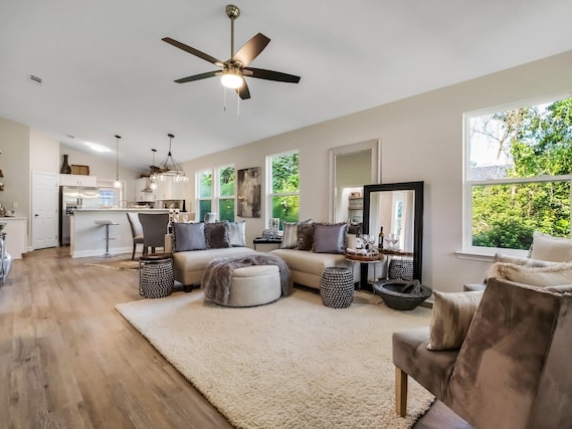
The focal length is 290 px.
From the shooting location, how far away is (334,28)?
2.76 meters

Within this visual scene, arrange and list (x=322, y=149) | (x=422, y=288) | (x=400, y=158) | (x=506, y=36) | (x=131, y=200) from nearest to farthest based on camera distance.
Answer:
1. (x=506, y=36)
2. (x=422, y=288)
3. (x=400, y=158)
4. (x=322, y=149)
5. (x=131, y=200)

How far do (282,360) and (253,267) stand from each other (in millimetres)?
1391

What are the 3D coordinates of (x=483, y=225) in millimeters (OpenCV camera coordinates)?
(2300, 131, 3263)

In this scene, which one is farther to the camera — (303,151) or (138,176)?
(138,176)

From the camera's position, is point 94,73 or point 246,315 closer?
point 246,315

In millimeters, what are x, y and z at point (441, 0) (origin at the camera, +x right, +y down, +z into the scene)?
(1261, -1728, 2271)

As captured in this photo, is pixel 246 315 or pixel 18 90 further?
pixel 18 90

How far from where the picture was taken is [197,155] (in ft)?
26.0

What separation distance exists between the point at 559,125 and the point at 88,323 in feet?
16.7

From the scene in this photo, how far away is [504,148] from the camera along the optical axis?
312 centimetres

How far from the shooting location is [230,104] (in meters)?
4.85

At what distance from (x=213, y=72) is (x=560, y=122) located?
343 centimetres

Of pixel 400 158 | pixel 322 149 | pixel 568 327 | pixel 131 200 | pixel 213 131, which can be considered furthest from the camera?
pixel 131 200

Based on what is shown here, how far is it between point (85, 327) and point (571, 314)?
3.49 m

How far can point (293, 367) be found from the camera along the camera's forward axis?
2036 mm

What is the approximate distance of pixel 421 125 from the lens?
361cm

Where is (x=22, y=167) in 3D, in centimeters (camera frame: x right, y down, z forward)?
(-674, -121, 751)

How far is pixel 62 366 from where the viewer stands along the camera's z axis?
210cm

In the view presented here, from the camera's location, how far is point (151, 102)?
5140 mm

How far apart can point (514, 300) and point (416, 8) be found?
2.50 meters

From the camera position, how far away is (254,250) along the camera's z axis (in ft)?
15.9

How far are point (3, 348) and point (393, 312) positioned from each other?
3538 mm
